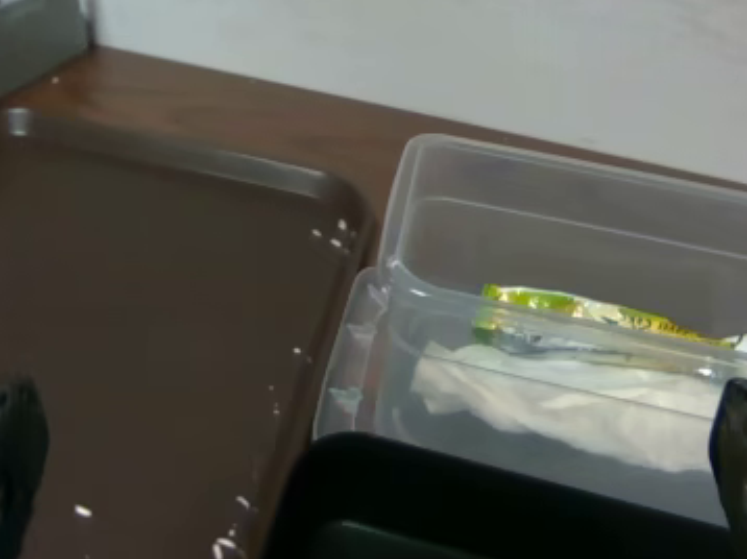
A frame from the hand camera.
From the jaws, how far left or right is the black tray @ [501, 505] (cm)? Number only. Count right as positive. -> 4.7
Is the tub @ [647, 236] less than 20 cm away from the gripper tips or not? -> Nope.
